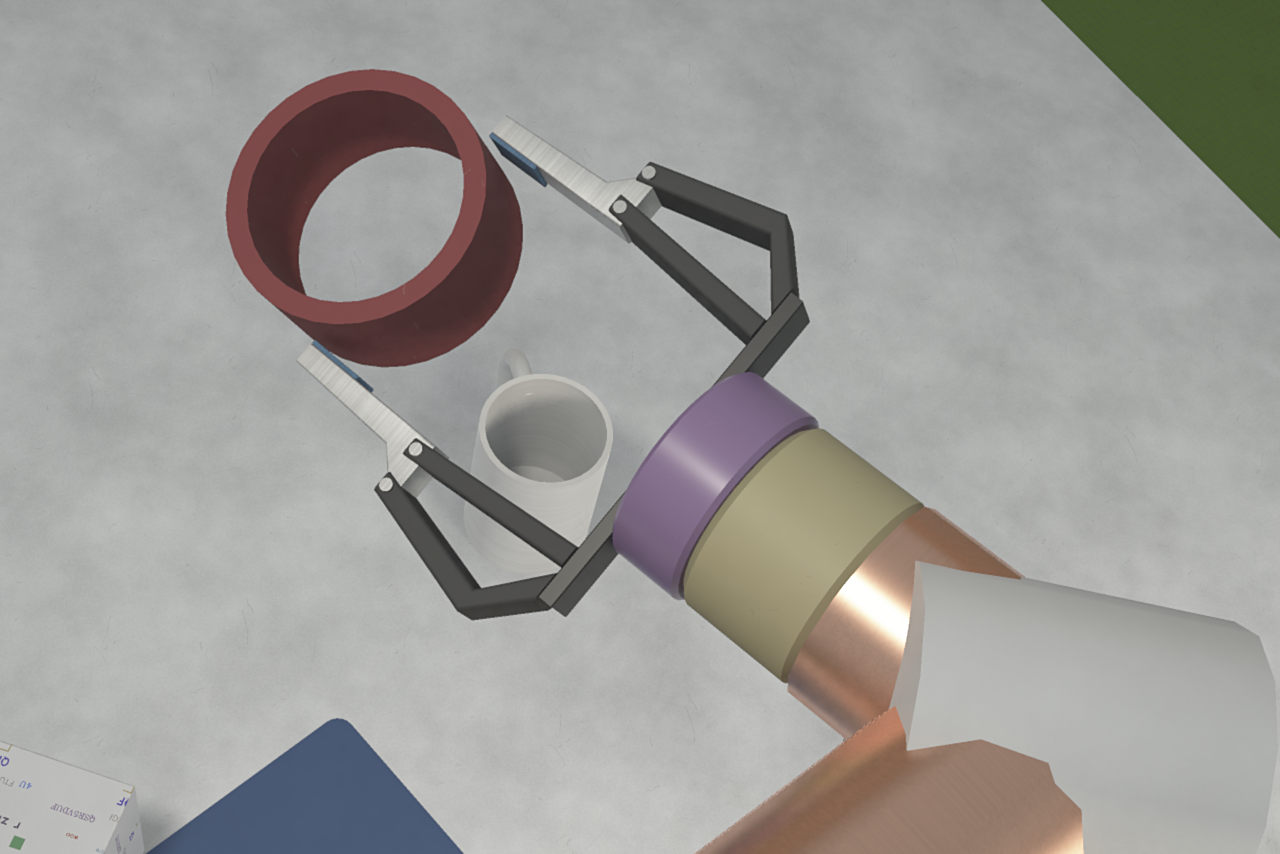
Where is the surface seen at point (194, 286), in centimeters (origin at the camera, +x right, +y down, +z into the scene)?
(-24.4, -7.7, 105.7)

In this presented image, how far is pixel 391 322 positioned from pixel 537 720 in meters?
0.36

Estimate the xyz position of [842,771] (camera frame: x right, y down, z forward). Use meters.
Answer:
(0.055, 0.094, 0.524)

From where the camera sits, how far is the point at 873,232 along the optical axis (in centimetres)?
115.7

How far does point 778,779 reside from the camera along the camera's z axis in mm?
956

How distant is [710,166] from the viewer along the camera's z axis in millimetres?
1164

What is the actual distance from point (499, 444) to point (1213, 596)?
0.40 metres

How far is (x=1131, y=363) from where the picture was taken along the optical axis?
3.724 feet

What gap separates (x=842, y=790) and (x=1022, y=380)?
635mm

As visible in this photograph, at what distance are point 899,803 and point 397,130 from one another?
311 millimetres

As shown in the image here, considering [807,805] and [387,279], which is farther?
[387,279]

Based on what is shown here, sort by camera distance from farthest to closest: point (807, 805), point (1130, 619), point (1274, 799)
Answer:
point (1274, 799), point (1130, 619), point (807, 805)

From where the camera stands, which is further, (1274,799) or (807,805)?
(1274,799)

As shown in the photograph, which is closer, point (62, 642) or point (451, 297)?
point (451, 297)

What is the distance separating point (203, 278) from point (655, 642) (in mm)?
322

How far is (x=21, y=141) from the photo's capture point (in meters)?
1.09

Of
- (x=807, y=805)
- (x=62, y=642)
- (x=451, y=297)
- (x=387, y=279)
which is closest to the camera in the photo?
(x=807, y=805)

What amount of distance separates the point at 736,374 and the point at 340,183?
55.9 cm

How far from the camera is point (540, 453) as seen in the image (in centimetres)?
101.4

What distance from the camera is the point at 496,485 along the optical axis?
36.87 inches

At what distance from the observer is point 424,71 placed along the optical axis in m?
1.17

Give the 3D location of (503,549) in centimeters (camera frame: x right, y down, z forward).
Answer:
(-6.9, 6.2, 97.8)

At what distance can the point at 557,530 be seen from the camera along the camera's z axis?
37.84 inches
